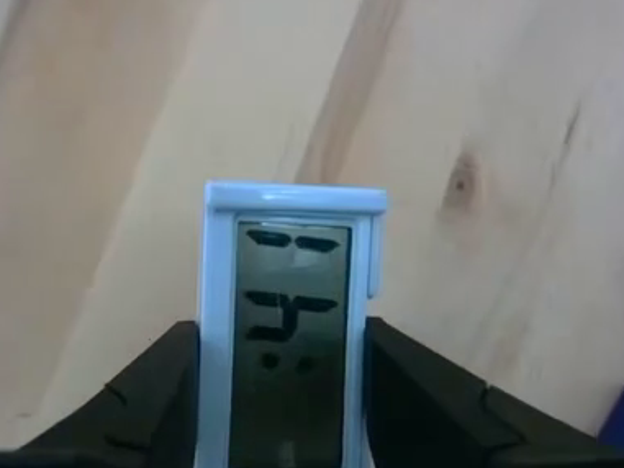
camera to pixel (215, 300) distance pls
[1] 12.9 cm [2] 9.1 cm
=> [2] 9.1 cm
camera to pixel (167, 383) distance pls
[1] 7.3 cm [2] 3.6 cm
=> [1] 7.3 cm
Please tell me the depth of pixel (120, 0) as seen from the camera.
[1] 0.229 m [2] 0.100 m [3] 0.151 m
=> [3] 0.151 m
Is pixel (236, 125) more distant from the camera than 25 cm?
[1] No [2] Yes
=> [1] No
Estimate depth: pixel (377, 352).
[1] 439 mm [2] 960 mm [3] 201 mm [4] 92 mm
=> [4] 92 mm
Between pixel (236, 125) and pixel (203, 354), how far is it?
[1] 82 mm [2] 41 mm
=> [1] 82 mm
